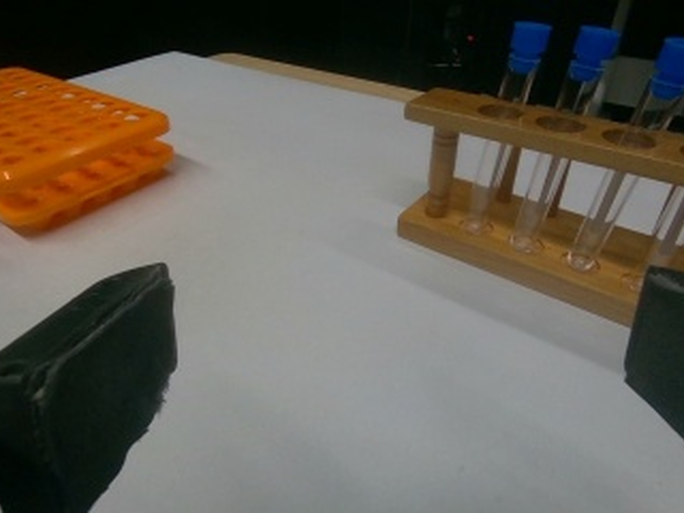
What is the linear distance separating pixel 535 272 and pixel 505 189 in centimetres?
6.6

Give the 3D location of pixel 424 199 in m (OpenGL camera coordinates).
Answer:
(0.054, 0.037, -0.300)

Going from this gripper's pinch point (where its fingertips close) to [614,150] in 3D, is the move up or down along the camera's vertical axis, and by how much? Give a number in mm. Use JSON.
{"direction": "up", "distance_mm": 51}

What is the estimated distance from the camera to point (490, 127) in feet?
0.72

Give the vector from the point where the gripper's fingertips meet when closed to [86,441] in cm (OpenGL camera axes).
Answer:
(-4.5, -1.8, 5.0)

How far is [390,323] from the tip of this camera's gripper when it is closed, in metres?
0.13

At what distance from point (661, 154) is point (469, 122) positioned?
8.3cm

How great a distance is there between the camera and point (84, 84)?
577 mm

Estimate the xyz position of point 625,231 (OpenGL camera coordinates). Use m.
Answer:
(0.164, 0.014, -0.263)

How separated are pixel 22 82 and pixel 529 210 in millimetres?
446

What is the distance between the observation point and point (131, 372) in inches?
2.81

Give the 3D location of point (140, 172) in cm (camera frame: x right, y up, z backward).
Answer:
(-14.8, 6.2, -34.3)

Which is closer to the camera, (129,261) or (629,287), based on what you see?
(629,287)

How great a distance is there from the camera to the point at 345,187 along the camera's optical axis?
0.35 m

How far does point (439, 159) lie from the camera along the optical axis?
10.23 inches

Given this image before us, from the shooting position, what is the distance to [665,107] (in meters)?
0.18

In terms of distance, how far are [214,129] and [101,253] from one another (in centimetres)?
20.0

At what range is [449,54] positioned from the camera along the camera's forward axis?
190.4 cm

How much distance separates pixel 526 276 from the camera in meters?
0.25

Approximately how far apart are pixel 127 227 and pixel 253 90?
0.926 ft

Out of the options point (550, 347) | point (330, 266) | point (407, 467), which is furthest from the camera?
point (330, 266)

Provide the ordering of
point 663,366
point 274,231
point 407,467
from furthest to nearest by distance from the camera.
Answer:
point 274,231
point 407,467
point 663,366

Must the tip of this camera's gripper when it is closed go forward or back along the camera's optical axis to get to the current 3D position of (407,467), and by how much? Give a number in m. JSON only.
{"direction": "forward", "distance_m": 0.062}

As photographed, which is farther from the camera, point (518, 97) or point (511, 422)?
point (518, 97)

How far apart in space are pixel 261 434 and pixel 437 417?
0.235 ft

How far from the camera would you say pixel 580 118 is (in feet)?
0.71

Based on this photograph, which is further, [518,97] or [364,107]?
[364,107]
